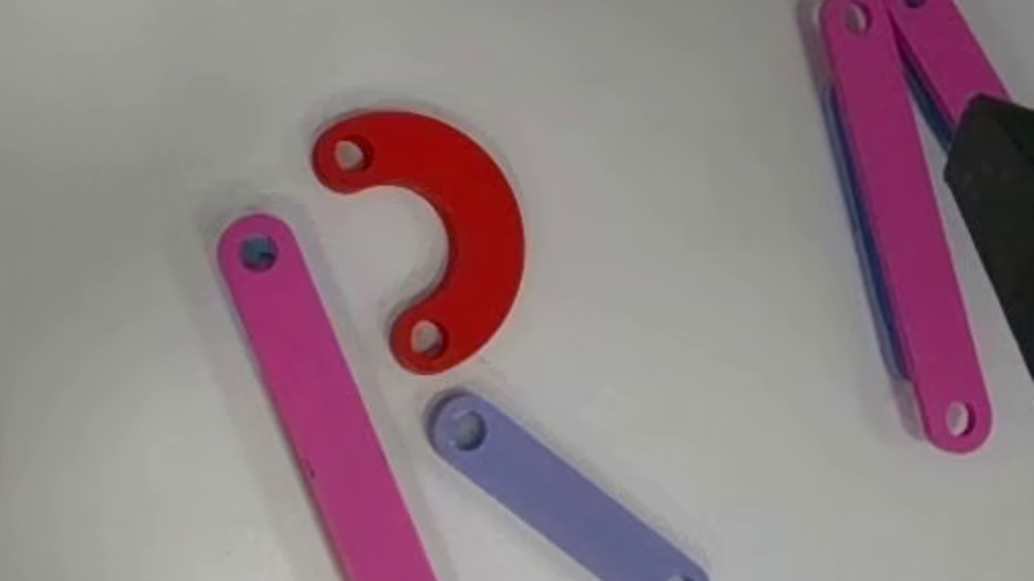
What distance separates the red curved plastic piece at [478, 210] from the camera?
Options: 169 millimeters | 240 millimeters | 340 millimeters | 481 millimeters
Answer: 340 millimeters
